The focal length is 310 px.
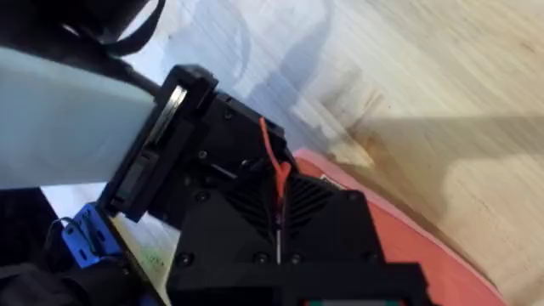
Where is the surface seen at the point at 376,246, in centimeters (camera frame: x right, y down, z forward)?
(4.1, 4.1, 12.9)

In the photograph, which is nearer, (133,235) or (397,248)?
(397,248)

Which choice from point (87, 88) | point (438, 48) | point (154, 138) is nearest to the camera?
point (87, 88)

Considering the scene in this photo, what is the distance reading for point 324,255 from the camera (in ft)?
0.42

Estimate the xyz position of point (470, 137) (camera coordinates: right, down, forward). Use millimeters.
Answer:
(162, -9, 259)

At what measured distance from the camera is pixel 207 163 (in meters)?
0.18

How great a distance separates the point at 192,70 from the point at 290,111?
151 millimetres

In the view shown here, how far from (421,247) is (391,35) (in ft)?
0.60

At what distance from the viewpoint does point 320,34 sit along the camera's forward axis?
300 mm

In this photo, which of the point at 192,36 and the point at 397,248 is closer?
the point at 397,248

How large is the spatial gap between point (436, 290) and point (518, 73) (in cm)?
18.4

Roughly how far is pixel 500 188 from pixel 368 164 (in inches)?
4.11

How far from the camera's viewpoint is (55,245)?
16.20 inches

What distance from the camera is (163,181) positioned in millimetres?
177

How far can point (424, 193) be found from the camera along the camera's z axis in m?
0.27

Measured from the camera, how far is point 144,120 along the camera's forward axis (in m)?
0.16

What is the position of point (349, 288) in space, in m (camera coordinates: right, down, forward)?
(0.024, 0.046, 0.101)

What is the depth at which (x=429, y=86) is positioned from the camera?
0.27 m

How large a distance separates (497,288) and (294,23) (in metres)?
0.29

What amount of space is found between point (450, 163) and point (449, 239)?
0.212 feet

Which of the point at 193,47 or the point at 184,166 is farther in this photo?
the point at 193,47

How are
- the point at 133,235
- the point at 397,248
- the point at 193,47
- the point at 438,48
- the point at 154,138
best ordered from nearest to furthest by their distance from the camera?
the point at 154,138 < the point at 397,248 < the point at 438,48 < the point at 193,47 < the point at 133,235

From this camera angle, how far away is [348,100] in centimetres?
29.2
